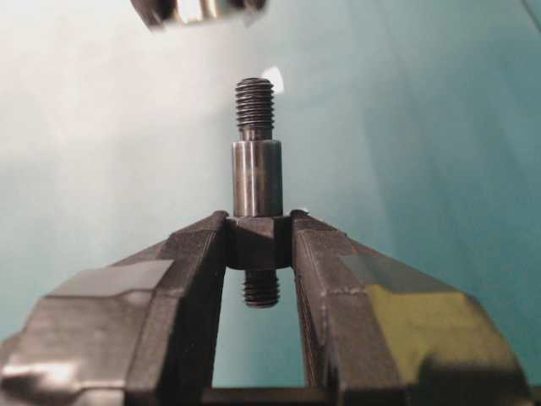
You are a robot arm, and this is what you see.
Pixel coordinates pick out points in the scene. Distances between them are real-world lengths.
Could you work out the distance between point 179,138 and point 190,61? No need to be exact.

6 centimeters

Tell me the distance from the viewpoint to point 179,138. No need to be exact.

31 centimeters

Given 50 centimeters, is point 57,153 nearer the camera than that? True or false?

true

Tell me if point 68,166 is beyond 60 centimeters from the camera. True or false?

false

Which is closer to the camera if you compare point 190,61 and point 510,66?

point 510,66

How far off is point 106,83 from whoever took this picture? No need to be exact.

33 centimeters

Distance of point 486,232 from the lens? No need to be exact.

25 centimeters

